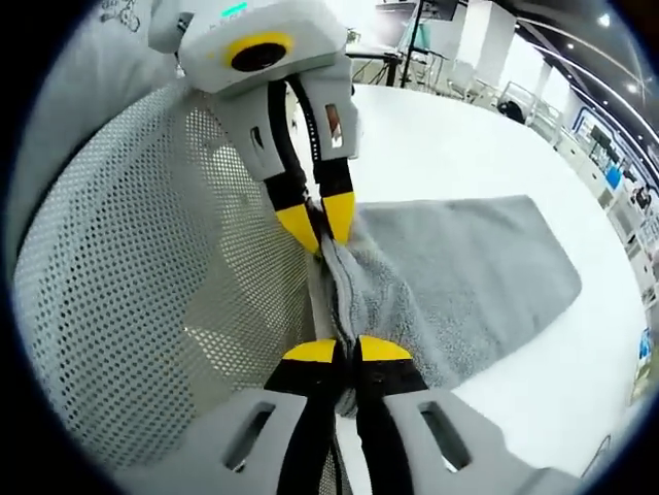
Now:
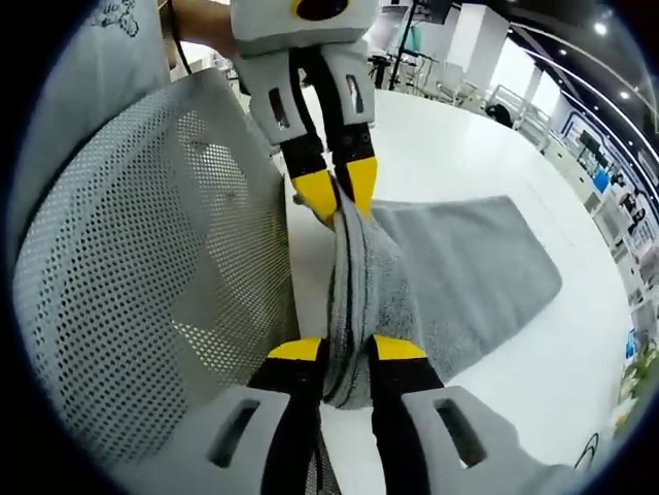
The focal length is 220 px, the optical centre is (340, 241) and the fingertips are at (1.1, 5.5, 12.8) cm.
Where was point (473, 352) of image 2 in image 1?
[489, 353]
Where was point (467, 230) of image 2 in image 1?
[486, 229]
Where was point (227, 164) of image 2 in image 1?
[237, 167]
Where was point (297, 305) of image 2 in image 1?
[312, 307]
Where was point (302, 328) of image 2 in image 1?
[317, 329]
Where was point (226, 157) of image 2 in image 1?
[235, 159]
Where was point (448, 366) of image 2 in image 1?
[464, 367]
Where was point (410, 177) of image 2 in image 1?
[425, 175]
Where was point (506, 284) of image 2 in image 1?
[522, 284]
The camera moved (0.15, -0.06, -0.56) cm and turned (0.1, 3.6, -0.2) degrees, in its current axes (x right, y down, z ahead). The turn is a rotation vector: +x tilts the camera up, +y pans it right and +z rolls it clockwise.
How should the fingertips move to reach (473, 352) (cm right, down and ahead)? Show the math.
In image 1: (489, 353)
Lens distortion: too large to triangulate
Depth by eye ≈ 15.8 cm
Right of the camera ≈ 12.3 cm
Down from the camera ≈ 10.3 cm
Offset = (right, down, depth) - fingertips = (12.3, 10.3, 15.8) - (1.1, 5.5, 12.8) = (11.2, 4.8, 3.0) cm
Between the fingers? no
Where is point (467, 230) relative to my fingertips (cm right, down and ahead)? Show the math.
In image 1: (486, 229)
Lens distortion: too large to triangulate
Depth by eye ≈ 24.7 cm
Right of the camera ≈ 16.2 cm
Down from the camera ≈ -1.4 cm
Offset = (right, down, depth) - fingertips = (16.2, -1.4, 24.7) - (1.1, 5.5, 12.8) = (15.1, -6.9, 11.9) cm
Between the fingers? no
